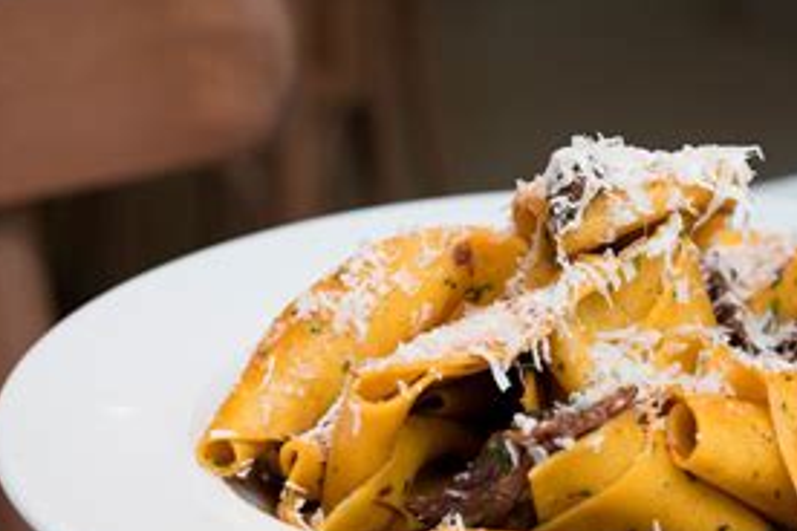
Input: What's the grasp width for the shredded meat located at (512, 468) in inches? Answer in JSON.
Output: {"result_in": 1}
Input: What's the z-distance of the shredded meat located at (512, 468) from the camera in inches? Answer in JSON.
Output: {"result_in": 29}
